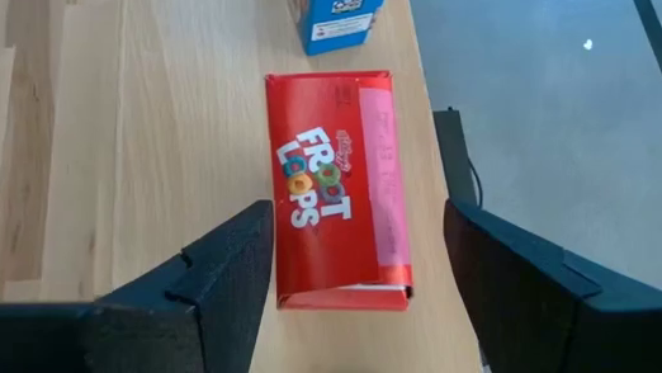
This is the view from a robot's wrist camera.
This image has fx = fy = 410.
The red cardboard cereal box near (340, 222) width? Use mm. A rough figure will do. Roughly 38 mm.
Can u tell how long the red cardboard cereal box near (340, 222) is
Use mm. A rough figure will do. Roughly 70 mm.
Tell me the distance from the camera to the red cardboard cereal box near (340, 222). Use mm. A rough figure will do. Roughly 115 mm.
